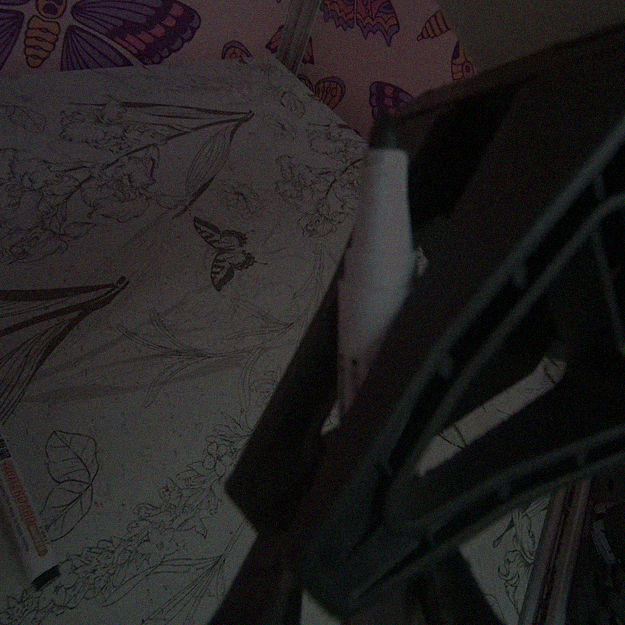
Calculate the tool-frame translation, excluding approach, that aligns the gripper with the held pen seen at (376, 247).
Right: 0.4 cm and up: 6.2 cm.
